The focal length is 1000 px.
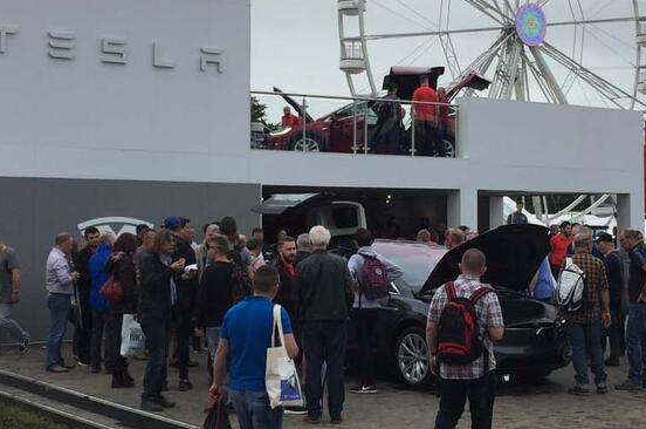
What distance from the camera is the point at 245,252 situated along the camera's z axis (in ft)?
34.7

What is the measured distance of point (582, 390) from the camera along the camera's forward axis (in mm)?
10094

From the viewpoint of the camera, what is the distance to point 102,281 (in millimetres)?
11162

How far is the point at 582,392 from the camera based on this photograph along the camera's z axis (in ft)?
33.1

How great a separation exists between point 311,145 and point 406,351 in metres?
7.47

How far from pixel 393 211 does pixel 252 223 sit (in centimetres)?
458

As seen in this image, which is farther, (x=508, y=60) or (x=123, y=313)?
(x=508, y=60)

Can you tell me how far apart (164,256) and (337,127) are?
8196 mm

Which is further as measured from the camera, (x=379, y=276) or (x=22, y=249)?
(x=22, y=249)

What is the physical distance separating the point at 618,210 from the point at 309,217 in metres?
8.90

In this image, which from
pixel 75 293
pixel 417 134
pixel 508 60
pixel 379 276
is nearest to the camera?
pixel 379 276

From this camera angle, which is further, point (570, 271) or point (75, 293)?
point (75, 293)

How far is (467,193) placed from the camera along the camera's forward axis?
18389 mm

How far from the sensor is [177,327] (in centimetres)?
1080

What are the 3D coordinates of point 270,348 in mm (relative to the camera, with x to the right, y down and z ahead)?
(-312, 809, 6058)

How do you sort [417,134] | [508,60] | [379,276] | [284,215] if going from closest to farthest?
[379,276] < [284,215] < [417,134] < [508,60]

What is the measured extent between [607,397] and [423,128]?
8.95 metres

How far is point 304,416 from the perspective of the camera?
28.9ft

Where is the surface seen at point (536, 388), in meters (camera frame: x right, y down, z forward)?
(2.26, 1.83, 10.52)

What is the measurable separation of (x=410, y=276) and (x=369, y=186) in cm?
678

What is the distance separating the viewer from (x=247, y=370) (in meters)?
6.10

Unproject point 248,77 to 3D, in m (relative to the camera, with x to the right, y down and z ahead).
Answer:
(-1.19, -2.19, 16.10)

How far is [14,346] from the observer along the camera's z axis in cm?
1376
